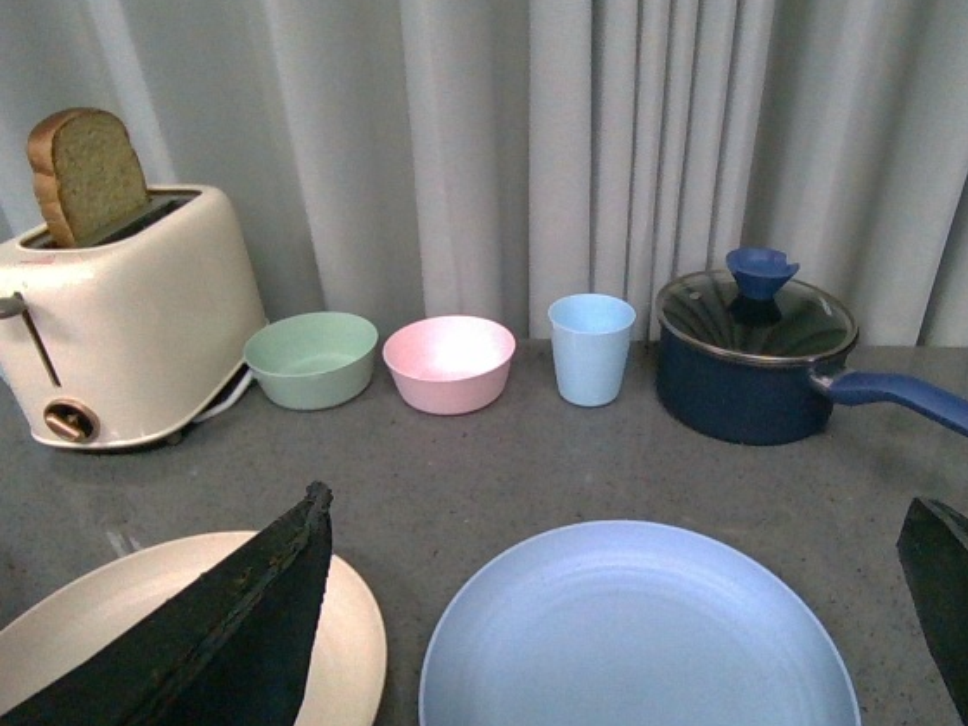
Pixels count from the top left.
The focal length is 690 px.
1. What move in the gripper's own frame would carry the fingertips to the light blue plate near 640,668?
0.040 m right, 0.272 m down and 0.172 m forward to get there.
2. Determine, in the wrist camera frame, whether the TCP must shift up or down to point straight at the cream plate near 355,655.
Move down in the image.
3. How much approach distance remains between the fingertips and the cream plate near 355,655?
The cream plate near 355,655 is 0.167 m ahead.
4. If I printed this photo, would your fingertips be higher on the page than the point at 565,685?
Yes.
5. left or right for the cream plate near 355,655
Left for the cream plate near 355,655.
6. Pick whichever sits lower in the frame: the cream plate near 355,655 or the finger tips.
The cream plate near 355,655 is lower in the frame.
